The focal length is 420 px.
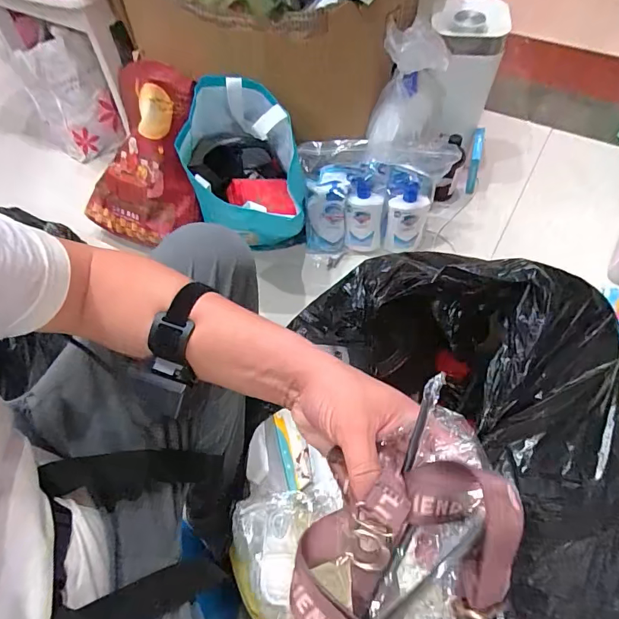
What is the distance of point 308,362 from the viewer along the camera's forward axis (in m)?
0.315

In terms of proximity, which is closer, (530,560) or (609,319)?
(530,560)

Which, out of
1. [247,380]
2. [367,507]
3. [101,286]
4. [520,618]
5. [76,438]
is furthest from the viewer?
[520,618]

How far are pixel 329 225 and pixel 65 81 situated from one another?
0.908 m

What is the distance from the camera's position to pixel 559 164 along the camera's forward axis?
4.194 ft

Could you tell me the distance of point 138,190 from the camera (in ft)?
3.236

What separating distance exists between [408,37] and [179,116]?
1.592 ft

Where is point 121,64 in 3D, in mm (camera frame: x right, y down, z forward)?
(-499, -648, 1139)

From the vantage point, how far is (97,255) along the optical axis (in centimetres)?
38.3

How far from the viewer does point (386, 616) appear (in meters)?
0.240

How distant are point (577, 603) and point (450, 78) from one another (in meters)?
1.045

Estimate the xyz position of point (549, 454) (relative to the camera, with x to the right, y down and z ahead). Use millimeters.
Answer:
(336, 204, 598)

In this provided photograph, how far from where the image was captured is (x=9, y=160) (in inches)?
57.74

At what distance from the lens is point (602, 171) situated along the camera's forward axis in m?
1.228

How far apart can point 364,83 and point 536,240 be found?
22.62 inches

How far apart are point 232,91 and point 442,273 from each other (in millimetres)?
564

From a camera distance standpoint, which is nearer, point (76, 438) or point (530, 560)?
point (76, 438)

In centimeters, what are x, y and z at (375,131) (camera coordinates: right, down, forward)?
(13.7, -37.1, 91.4)

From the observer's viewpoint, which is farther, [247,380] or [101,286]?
[101,286]

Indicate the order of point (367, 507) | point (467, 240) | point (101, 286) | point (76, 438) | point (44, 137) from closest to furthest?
1. point (367, 507)
2. point (101, 286)
3. point (76, 438)
4. point (467, 240)
5. point (44, 137)

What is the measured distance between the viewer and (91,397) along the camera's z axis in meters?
0.433

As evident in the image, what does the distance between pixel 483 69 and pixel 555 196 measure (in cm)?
41.3

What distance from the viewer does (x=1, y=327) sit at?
32.1 centimetres
